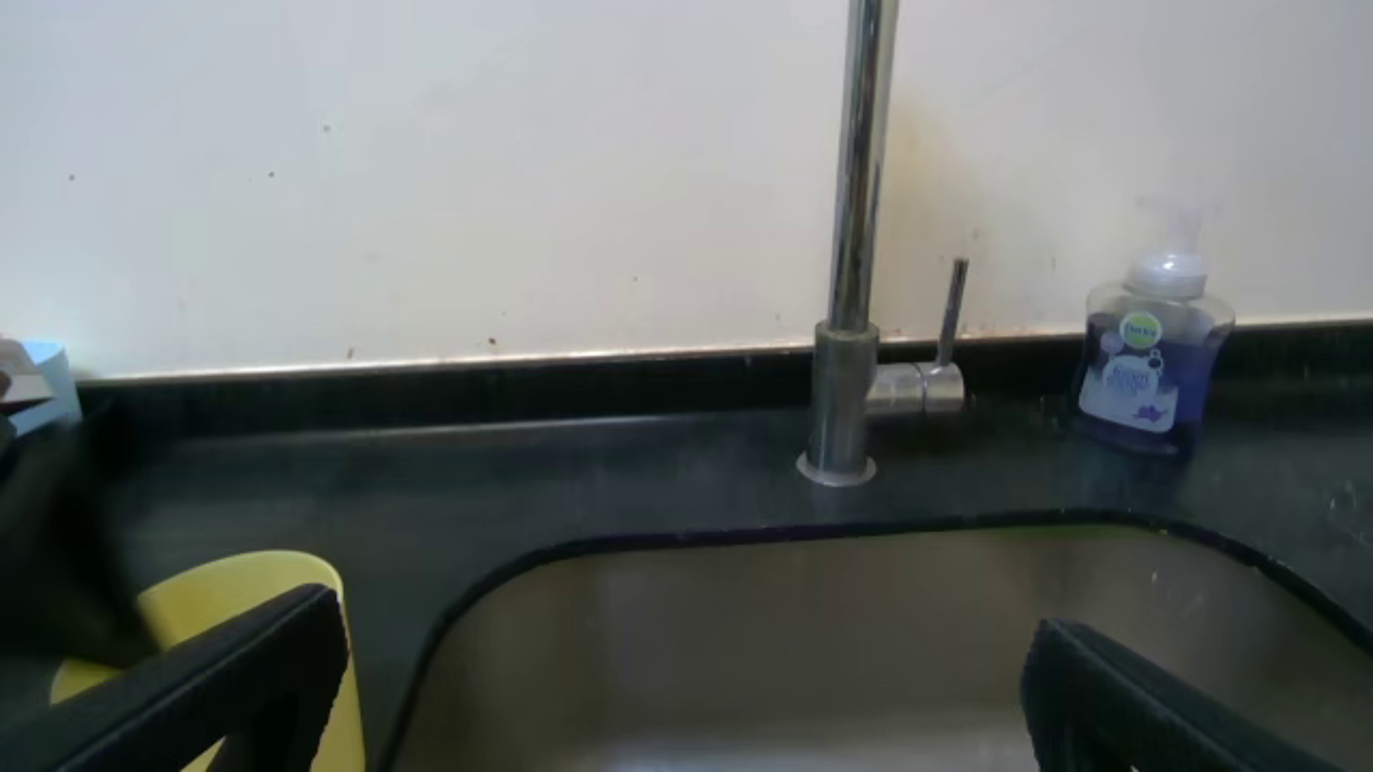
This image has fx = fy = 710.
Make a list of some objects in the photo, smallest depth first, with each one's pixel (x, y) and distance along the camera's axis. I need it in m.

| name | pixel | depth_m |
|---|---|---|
| metal faucet | [848, 384] | 0.397 |
| metal sink | [906, 650] | 0.417 |
| soap dispenser bottle | [1155, 337] | 0.425 |

